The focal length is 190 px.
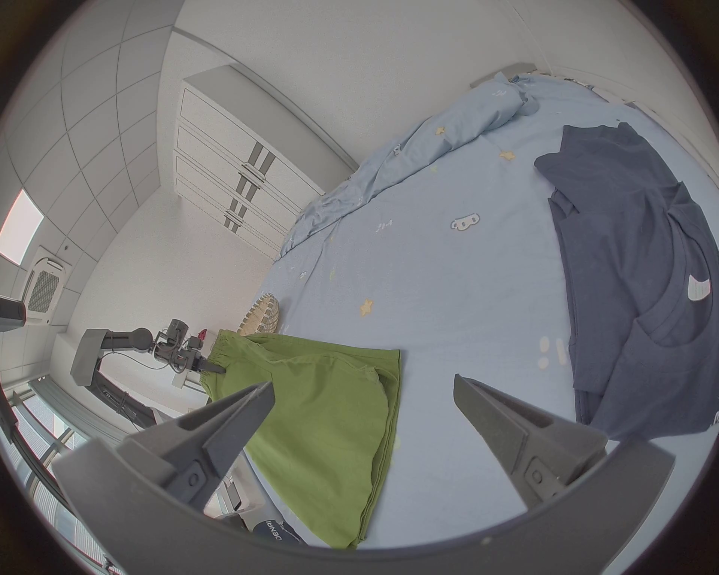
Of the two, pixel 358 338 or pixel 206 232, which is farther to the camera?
pixel 206 232

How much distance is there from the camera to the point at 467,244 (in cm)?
27.4

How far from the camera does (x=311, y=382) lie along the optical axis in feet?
1.043

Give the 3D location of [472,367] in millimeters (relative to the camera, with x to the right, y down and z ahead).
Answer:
(123, 86, 183)

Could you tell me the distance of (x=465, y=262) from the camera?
0.261m

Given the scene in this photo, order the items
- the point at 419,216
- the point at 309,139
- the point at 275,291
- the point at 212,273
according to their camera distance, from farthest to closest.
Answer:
the point at 212,273 > the point at 309,139 > the point at 275,291 > the point at 419,216

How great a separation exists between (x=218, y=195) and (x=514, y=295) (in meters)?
2.459

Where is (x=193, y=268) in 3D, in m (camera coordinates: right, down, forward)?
(-2.750, -0.328, 2.630)

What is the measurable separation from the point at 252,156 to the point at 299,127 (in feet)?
1.563

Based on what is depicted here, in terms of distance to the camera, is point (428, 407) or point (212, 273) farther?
point (212, 273)

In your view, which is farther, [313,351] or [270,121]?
[270,121]

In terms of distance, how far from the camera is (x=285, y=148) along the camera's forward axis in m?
1.192

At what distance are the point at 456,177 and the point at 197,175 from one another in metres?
2.358

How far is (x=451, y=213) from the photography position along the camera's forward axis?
0.336 m

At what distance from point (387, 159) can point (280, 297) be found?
0.699 metres

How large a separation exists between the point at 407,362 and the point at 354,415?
10.7 centimetres

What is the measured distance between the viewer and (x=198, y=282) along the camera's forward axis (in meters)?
2.736

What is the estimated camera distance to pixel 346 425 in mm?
238

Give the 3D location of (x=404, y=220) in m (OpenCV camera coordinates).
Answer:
(0.110, -0.160, 0.439)

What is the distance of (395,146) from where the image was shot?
625mm

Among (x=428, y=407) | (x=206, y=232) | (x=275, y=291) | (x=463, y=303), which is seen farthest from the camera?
(x=206, y=232)

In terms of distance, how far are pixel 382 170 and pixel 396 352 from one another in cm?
63.2

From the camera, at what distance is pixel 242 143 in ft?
3.669
